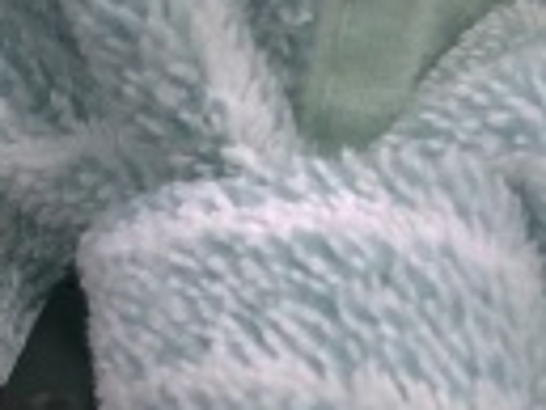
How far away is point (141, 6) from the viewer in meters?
0.070

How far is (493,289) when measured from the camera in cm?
7.0

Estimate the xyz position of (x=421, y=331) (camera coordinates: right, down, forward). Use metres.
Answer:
(0.011, 0.009, 0.066)

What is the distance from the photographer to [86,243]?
0.078m

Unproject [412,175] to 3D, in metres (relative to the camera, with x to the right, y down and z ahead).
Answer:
(0.011, -0.002, 0.073)

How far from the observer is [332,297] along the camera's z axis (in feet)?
0.220

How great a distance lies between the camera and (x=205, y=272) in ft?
0.230

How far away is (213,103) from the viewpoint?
0.239 feet

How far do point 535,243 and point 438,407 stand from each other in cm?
2.0

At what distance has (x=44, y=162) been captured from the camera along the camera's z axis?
0.078 metres

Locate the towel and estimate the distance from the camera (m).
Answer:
[332,297], 0.067 m

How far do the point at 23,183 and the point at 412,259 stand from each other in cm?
3.4

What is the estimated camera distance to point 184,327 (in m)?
0.069
